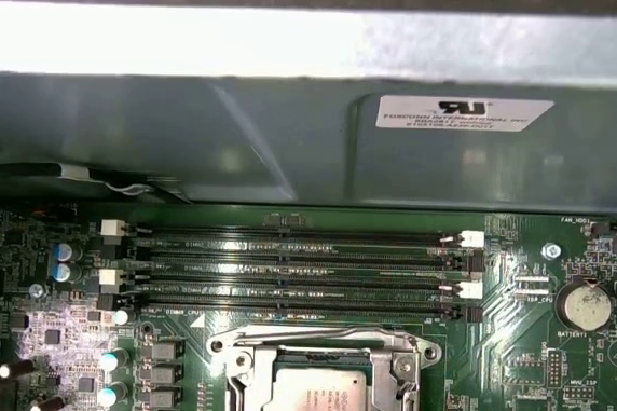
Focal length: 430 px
> After a horizontal flip of the picture, which one should I tell a viewer is the leftmost, the coin battery at (587,305) or the chip at (313,409)?
The coin battery.
> Where should a robot be, right or left of the coin battery at (587,305), to pull it away from the side edge of the picture it's nearest?
Left.
